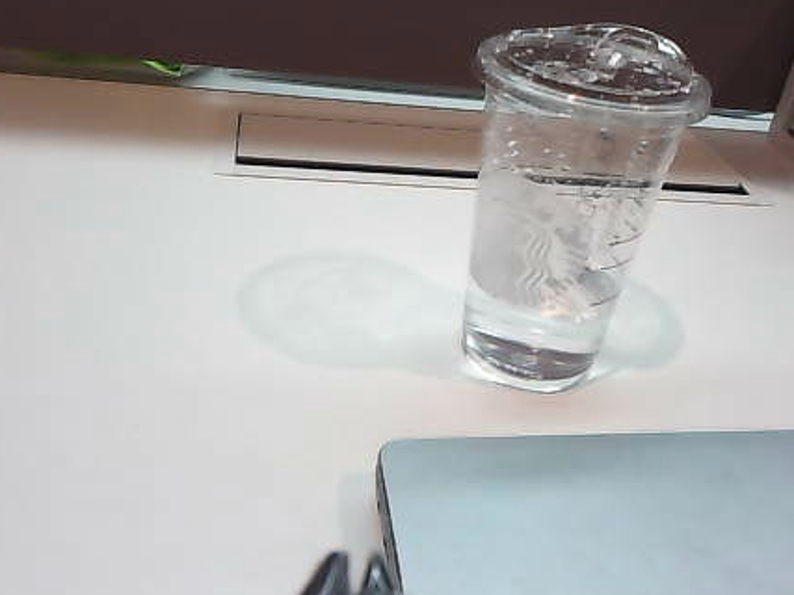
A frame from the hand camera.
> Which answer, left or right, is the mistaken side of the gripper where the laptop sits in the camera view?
Left.
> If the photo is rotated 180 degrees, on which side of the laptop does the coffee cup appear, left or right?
Right.
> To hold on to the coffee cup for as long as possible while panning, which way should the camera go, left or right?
Right.
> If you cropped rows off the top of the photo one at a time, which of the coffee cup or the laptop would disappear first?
The coffee cup.
